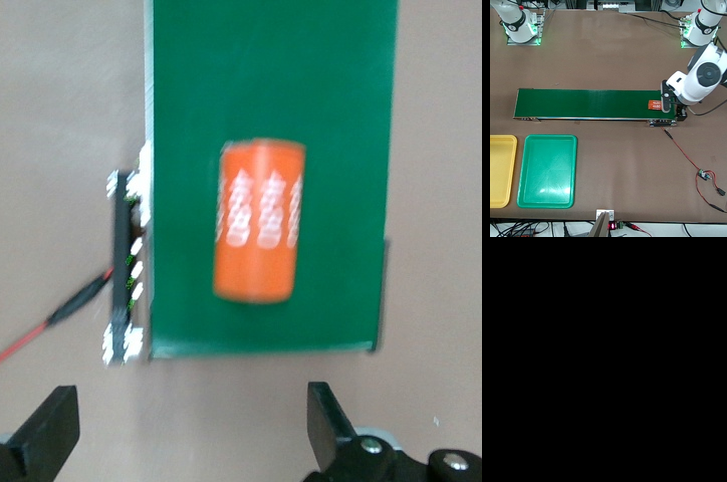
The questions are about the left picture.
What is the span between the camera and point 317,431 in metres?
0.134

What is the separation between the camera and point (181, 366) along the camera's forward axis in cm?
31.4

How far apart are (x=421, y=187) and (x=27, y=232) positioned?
0.316 meters

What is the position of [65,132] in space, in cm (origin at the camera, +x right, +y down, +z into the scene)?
(-12.9, -8.0, 28.0)

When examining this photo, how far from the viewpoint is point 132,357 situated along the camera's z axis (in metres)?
0.241

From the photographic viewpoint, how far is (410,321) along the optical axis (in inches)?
13.52

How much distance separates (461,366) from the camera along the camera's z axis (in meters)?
0.356

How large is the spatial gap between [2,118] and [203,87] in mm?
157

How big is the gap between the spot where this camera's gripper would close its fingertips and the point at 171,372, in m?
0.161

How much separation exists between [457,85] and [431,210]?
0.337ft

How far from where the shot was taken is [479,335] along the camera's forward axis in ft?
1.166

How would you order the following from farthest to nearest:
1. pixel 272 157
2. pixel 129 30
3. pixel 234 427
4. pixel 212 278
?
pixel 234 427 > pixel 129 30 > pixel 212 278 > pixel 272 157

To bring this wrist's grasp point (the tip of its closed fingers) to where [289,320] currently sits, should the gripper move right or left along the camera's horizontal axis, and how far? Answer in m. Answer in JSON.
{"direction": "right", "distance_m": 0.050}

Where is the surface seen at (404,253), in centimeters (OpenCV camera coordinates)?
(13.7, 1.1, 33.5)

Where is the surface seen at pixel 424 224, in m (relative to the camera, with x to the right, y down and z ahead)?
(0.155, -0.014, 0.335)

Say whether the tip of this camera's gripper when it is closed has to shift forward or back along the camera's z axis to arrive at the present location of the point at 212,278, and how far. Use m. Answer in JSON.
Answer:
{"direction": "forward", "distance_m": 0.079}

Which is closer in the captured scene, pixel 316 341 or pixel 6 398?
pixel 316 341

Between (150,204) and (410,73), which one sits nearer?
(150,204)

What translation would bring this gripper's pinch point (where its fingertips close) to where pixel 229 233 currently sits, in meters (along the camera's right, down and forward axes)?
(0.012, -0.068, 0.065)

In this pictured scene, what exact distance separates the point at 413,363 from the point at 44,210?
0.332 metres

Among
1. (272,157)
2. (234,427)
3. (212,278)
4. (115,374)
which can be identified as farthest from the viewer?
(234,427)

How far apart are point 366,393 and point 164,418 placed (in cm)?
17.7

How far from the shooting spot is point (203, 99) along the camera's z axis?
22.7 centimetres

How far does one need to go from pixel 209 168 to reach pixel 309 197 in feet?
0.211

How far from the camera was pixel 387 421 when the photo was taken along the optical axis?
1.150ft

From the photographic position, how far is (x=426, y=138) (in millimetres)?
327

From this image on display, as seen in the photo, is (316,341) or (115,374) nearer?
(316,341)
